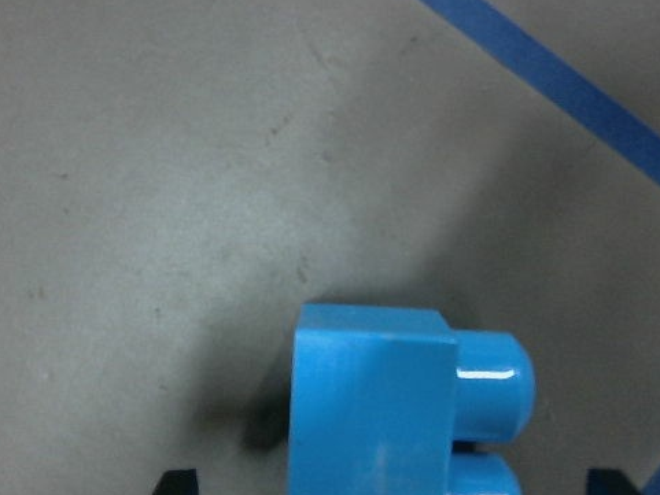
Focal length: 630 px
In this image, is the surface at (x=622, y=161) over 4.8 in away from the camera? Yep.
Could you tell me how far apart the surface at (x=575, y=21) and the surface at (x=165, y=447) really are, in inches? Approximately 6.2 in.
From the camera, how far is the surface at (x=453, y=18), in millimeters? 160 mm.
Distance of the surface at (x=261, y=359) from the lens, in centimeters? I'd estimate 17.2 cm.
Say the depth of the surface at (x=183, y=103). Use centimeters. It's about 16.4 cm away.
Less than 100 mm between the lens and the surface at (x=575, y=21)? Nope.
